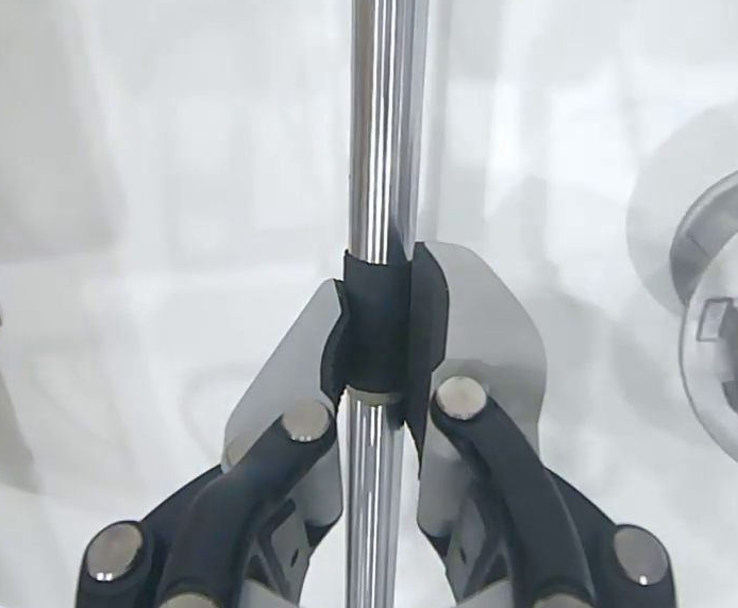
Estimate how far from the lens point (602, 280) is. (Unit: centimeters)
13.3 centimeters
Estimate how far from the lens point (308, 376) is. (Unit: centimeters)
9.8 centimeters
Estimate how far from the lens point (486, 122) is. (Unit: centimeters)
12.9 centimeters
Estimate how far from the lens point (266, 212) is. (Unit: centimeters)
16.5 centimeters
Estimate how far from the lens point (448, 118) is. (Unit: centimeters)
13.3 centimeters
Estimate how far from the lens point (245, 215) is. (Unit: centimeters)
16.9 centimeters
